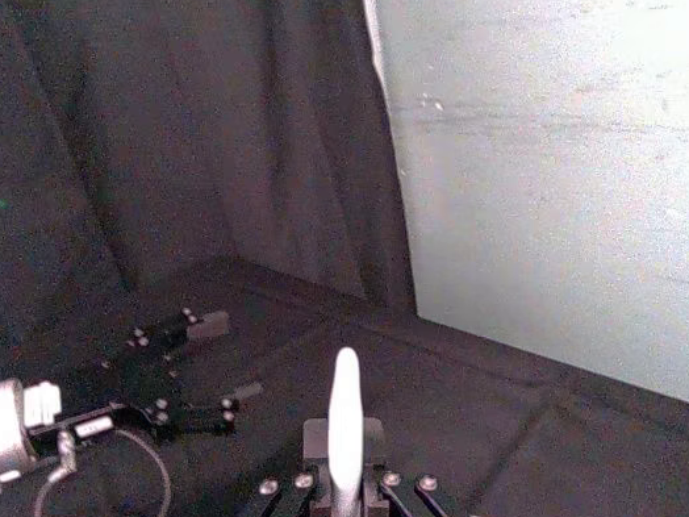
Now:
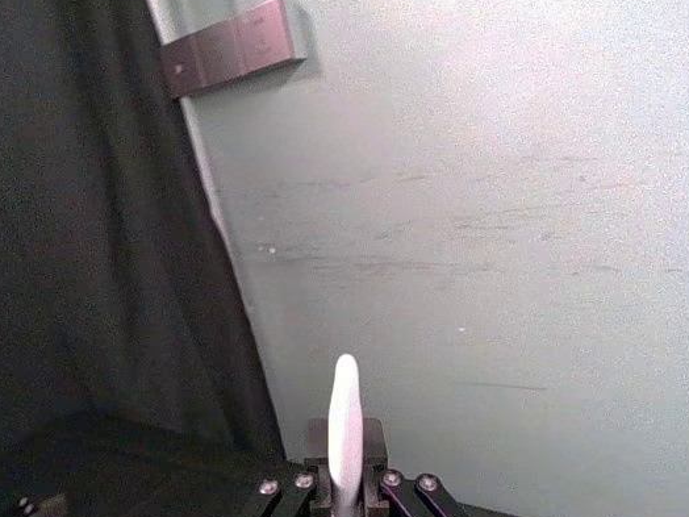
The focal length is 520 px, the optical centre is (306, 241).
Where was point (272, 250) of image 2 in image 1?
[438, 106]
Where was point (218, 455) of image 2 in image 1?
[370, 310]
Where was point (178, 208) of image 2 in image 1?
[337, 50]
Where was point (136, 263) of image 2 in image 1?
[288, 110]
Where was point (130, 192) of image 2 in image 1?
[288, 28]
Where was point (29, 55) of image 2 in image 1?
out of view
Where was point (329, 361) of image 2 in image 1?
[487, 237]
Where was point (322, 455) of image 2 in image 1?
on the gripper
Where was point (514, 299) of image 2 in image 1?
out of view
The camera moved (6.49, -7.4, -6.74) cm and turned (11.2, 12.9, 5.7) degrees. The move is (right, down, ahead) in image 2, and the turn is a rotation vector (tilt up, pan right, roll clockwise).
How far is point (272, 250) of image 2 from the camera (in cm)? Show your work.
Match in image 1: (438, 106)
Lens distortion: small
With the camera's turn undone = (438, 106) rotated by (-11.2, -12.9, -5.7) degrees = (308, 207)
Parallax in y = 207 − 250 = -43 px
Pixels from centre = 207 − 241 = -34 px
Depth = (focal length × move down − pixels from centre × move ahead) ÷ parallax = (520 × (-7.4) − (-34) × (-6.74)) ÷ (-43) = (-3848 − 229.16) ÷ (-43) = -4077.16 ÷ (-43) = 94.8 cm
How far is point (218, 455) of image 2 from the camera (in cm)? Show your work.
Match in image 1: (370, 310)
Lens distortion: small
With the camera's turn undone = (370, 310) rotated by (-11.2, -12.9, -5.7) degrees = (265, 416)
Parallax in x = 265 − 218 = 47 px
Pixels from centre = 265 − 306 = -41 px
Depth = (focal length × move right − pixels from centre × move ahead) ÷ parallax = (520 × 6.49 − (-41) × (-6.74)) ÷ 47 = (3374.8 − 276.34) ÷ 47 = 3098.46 ÷ 47 = 65.9 cm
